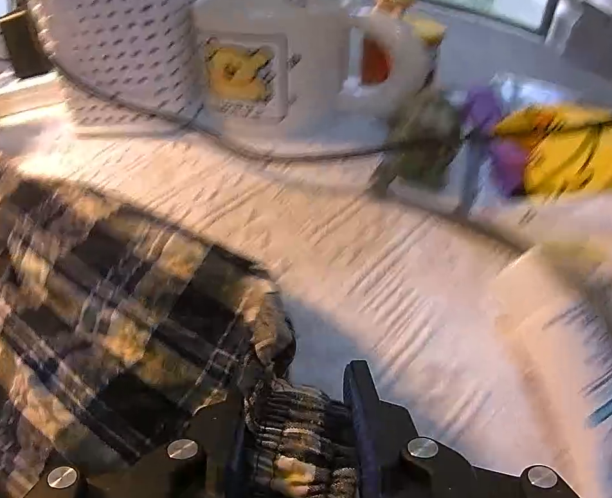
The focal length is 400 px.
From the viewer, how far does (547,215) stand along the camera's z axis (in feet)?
0.37

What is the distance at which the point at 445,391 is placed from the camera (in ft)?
0.45

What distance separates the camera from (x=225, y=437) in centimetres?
8.0

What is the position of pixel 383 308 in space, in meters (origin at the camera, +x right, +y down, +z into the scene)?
(0.032, 0.024, 0.161)

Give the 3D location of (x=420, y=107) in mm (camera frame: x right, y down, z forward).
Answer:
(58, -73, 188)

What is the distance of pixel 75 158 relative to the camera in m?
0.23

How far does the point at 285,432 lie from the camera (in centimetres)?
9.4

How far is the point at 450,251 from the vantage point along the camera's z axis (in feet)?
0.59

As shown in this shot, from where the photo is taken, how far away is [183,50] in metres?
0.21

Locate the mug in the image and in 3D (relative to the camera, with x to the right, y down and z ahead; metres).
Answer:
(270,52), at (-0.019, -0.107, 0.196)

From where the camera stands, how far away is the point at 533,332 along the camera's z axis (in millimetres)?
132

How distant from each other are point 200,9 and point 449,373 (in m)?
0.23

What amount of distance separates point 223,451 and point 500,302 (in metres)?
0.13

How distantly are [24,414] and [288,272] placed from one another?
0.12 meters

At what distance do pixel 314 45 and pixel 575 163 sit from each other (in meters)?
0.15

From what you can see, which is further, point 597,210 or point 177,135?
point 177,135

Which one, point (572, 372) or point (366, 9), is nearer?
point (572, 372)

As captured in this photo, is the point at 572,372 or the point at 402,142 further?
the point at 402,142
